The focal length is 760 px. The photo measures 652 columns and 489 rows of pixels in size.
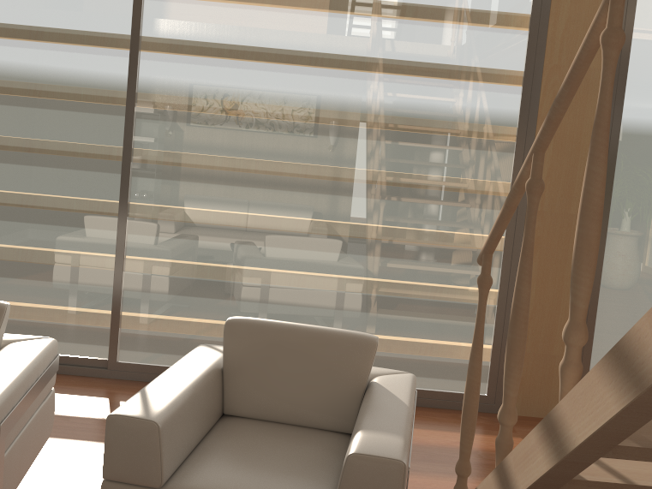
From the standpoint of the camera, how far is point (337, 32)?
4.07m

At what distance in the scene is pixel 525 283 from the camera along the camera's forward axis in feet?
6.89

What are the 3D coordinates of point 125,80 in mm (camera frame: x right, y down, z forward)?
(-1099, -901, 4101)

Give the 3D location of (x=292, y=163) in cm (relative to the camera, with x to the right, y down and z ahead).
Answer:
(-18, -45, 416)

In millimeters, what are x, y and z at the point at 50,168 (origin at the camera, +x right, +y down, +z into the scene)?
(-1523, -422, 4150)

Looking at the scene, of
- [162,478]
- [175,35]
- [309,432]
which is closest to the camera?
[162,478]

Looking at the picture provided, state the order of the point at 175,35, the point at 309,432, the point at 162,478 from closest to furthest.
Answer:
the point at 162,478, the point at 309,432, the point at 175,35

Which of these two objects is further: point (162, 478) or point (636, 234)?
point (636, 234)

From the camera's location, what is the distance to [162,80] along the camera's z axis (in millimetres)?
4082

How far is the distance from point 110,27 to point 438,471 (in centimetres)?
283

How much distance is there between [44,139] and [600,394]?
11.4ft

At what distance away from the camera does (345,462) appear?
214 cm

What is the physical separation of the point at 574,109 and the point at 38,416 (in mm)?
3093

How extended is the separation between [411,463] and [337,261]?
3.89 ft

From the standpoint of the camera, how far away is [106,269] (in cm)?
423

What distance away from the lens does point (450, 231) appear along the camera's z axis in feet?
13.9

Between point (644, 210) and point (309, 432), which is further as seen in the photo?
point (644, 210)

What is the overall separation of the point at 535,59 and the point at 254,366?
241cm

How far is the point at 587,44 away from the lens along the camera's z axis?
1.73 meters

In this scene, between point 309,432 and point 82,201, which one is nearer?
point 309,432

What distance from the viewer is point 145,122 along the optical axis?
13.5 feet

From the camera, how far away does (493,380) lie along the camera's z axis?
4.35 metres

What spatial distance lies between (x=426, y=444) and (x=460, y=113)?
175cm
